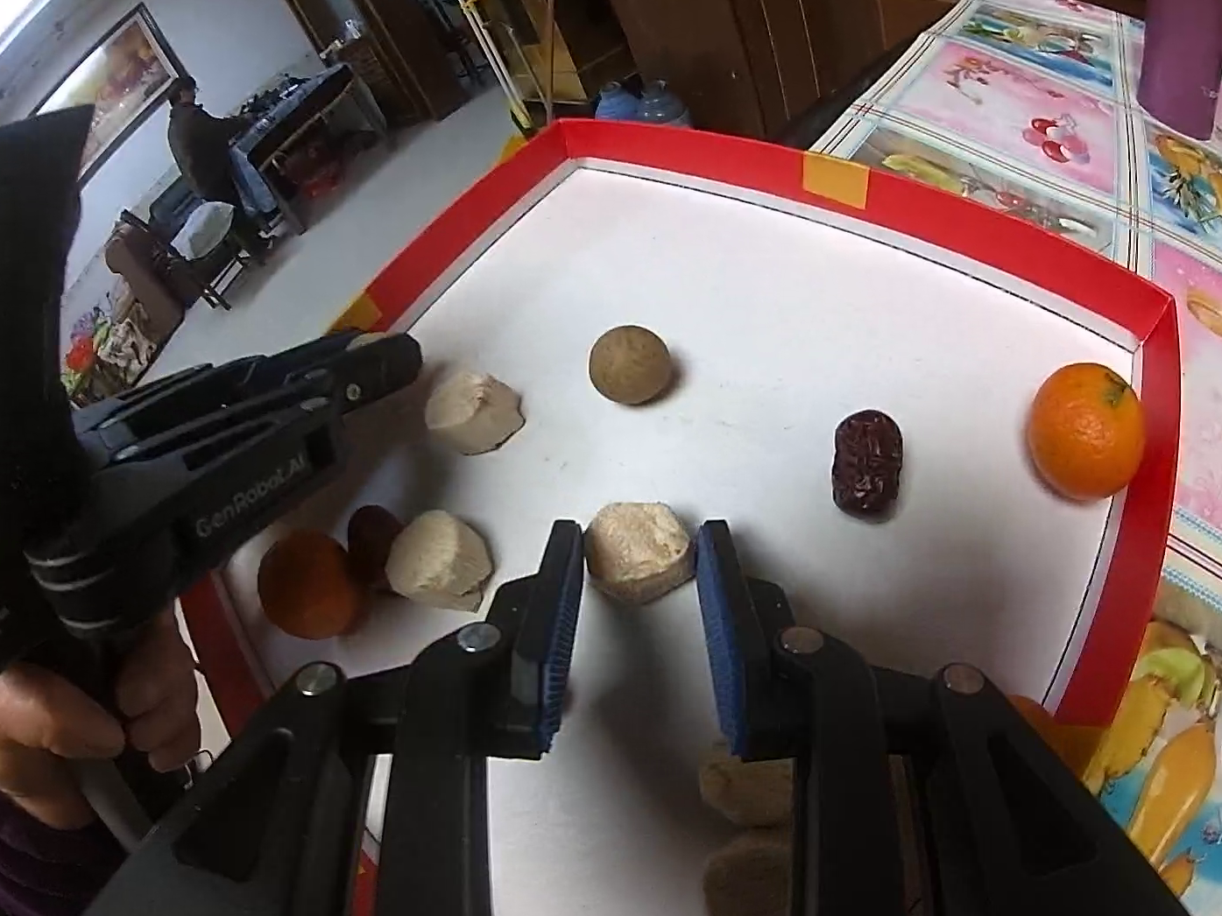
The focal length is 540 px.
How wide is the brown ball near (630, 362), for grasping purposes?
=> 2.3 cm
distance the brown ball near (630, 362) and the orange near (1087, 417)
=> 11.9 cm
